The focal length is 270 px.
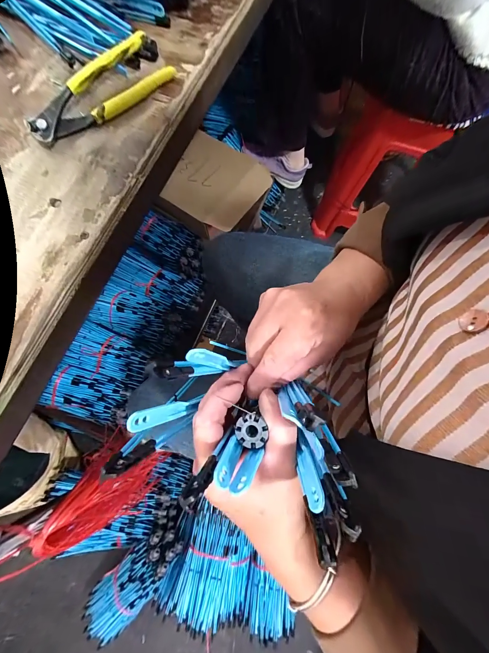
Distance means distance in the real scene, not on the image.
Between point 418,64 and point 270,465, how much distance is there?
2.510 feet

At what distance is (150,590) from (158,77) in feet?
3.37

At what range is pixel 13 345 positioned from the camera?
0.23m

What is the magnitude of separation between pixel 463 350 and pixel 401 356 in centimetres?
3.8

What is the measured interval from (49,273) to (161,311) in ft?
1.71

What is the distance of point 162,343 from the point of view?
0.85 metres

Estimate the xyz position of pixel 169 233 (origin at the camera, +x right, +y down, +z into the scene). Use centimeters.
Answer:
(-24.7, -30.4, 87.3)

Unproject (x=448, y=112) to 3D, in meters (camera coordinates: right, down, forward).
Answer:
(0.436, -0.457, 0.569)

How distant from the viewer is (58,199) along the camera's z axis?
0.27 m

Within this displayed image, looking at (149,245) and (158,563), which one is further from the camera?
(149,245)

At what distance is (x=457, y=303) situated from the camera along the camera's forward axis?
0.14 meters

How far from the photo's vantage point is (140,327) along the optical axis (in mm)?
800

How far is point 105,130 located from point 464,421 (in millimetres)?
401

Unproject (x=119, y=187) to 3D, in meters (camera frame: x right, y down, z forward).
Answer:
(-0.129, -0.143, 0.275)

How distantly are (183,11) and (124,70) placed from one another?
131mm

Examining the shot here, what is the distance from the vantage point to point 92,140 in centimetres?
29.0

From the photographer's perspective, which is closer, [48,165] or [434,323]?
[434,323]

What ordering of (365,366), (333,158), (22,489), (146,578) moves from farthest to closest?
(333,158) → (146,578) → (22,489) → (365,366)

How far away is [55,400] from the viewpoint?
72.6cm

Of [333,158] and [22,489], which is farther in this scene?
[333,158]

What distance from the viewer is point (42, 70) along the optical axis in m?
0.32

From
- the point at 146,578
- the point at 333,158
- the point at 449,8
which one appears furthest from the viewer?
the point at 333,158

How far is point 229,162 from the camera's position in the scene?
832 mm
